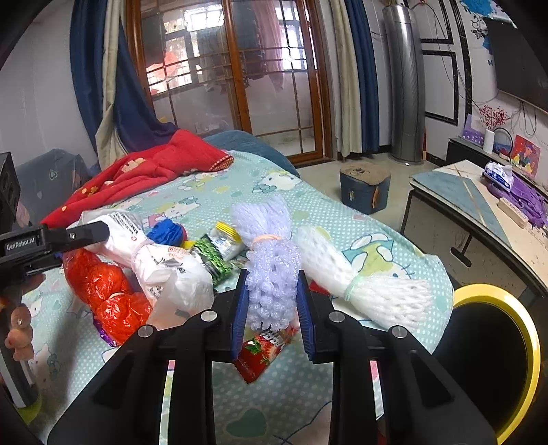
The yellow-lidded jar at <226, 240> — depth (inches)?
Answer:
8.8 inches
The white plastic bag at <171, 270> — depth (inches)?
Answer:
4.9 inches
The green wrapper at <212, 260> — depth (inches)?
Answer:
7.7 inches
The blue bag at <168, 233> — depth (inches)?
Answer:
8.4 inches
The red blanket at <144, 168> — depth (inches)?
Answer:
19.0 inches
